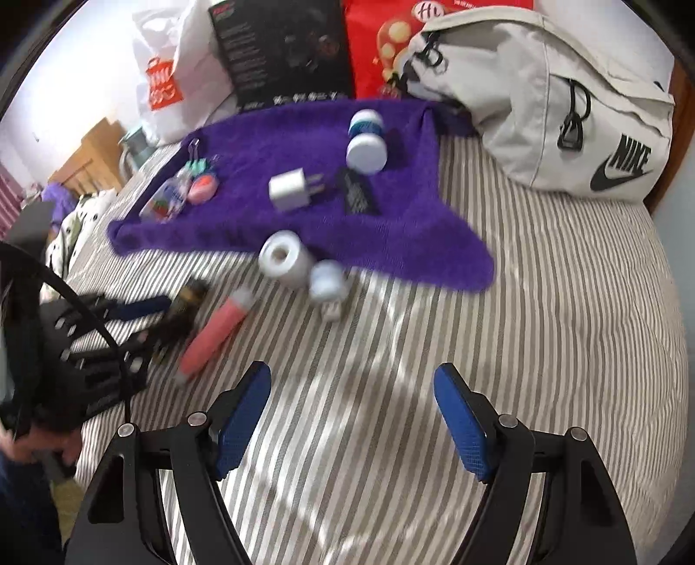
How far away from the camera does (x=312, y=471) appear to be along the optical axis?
0.423ft

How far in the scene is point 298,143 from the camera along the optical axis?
0.275 m

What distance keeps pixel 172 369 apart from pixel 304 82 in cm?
40.8

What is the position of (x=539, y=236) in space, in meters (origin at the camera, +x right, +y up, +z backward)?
(0.160, 0.051, -0.185)

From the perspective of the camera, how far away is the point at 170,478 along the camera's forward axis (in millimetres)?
128

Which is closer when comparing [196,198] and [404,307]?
[404,307]

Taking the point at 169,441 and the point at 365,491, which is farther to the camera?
the point at 365,491

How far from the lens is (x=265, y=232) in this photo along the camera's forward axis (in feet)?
0.585

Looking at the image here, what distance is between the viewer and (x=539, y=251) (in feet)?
0.584

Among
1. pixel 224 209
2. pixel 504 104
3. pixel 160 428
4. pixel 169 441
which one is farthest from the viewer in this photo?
pixel 224 209

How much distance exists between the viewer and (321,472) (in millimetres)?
128

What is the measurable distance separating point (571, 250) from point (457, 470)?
200 mm

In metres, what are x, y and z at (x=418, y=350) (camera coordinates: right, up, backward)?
(0.040, -0.033, -0.156)

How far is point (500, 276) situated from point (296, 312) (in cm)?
14.8

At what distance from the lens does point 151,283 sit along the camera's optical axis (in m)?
0.214

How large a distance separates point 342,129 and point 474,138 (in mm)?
161

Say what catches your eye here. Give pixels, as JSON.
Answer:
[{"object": "grey Nike backpack", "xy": [565, 100]}]

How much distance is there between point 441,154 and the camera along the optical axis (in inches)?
9.64
